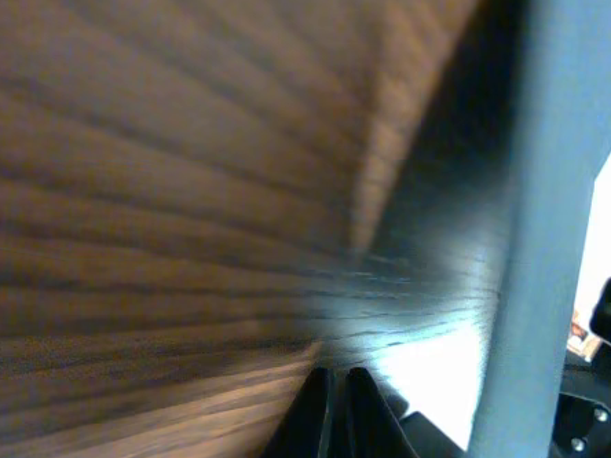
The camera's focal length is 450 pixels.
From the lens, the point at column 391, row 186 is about 8.7 centimeters away.
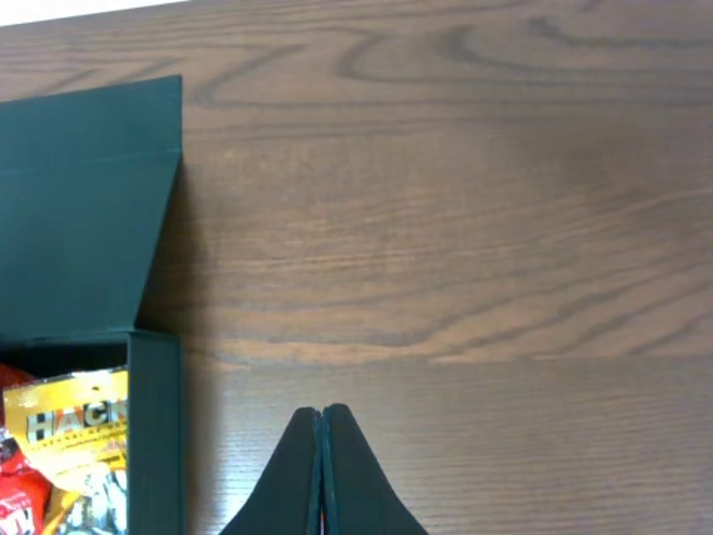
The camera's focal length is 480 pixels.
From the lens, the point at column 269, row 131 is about 41.9 centimeters away.
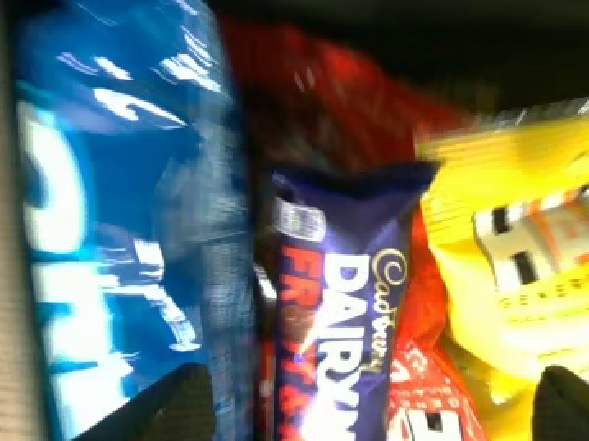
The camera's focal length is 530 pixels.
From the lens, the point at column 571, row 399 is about 7.4 centimeters away.
